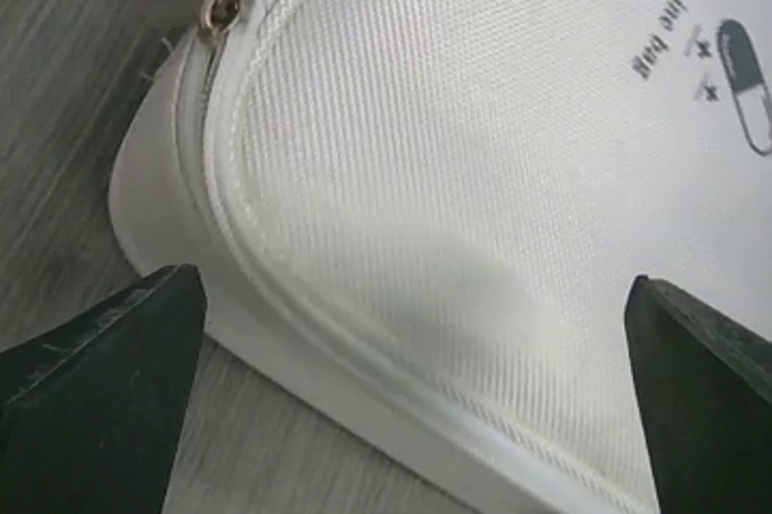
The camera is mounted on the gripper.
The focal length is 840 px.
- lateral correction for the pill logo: right
